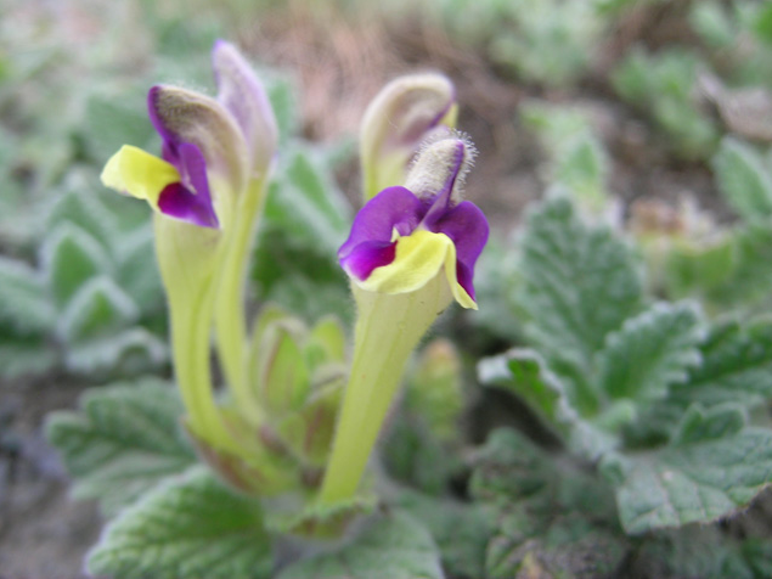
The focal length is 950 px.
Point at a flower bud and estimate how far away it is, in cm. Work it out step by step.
Pixel: (403, 125)
Opposite edges: (365, 200), (439, 74)
Size in the image = √((439 - 365)² + (200 - 74)²) = 146 px
Real size ≈ 1.2 cm
Distance from the camera = focal length × real size / size in the image = 950 × 1.2 / 146 = 7.8 cm
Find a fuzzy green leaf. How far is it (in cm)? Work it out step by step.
Pixel: (575, 282)
Opposite edges: (558, 197), (589, 365)
Size in the image = √((589 - 558)² + (365 - 197)²) = 171 px
Real size ≈ 1.5 cm
Distance from the camera = focal length × real size / size in the image = 950 × 1.5 / 171 = 8.3 cm
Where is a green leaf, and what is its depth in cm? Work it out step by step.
Pixel: (186, 534)
Opposite edges: (89, 554), (261, 527)
Size in the image = √((261 - 89)² + (554 - 527)²) = 174 px
Real size ≈ 1.4 cm
Distance from the camera = focal length × real size / size in the image = 950 × 1.4 / 174 = 7.6 cm
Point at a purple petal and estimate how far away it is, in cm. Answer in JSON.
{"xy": [244, 100], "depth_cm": 7.4}
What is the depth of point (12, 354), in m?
0.096
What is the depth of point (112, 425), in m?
0.086
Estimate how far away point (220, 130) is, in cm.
7.0
